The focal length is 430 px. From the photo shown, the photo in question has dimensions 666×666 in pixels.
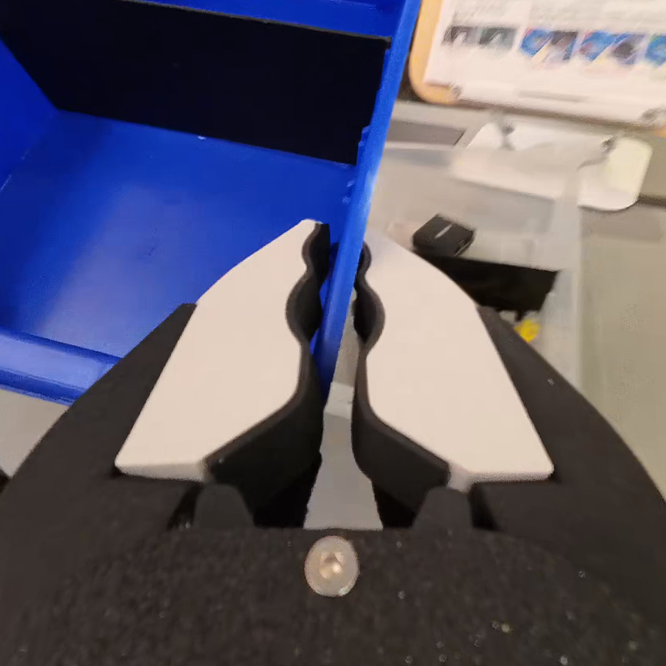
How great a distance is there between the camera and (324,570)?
0.056 meters

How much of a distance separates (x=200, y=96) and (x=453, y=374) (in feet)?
0.623

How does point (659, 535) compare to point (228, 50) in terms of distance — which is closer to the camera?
point (659, 535)

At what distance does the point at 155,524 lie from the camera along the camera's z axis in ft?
0.200

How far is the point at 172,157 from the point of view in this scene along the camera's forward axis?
0.224m

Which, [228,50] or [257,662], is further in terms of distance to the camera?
[228,50]

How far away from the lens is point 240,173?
0.724 ft

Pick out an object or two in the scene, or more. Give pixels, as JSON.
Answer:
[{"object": "clear box", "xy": [547, 197]}]

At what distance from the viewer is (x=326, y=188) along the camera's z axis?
0.218 m

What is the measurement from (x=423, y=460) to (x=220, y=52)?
0.183 metres

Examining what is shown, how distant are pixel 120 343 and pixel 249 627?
17.8 cm

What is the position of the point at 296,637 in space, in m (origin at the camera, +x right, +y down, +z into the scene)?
(-0.004, 0.030, 0.049)

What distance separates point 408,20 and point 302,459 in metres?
0.139

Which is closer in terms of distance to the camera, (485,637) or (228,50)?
(485,637)

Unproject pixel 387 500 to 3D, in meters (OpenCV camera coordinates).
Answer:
(0.040, 0.119, 0.345)

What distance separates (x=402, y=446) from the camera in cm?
7.0

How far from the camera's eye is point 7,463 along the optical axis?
419 millimetres

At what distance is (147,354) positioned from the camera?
0.083 metres
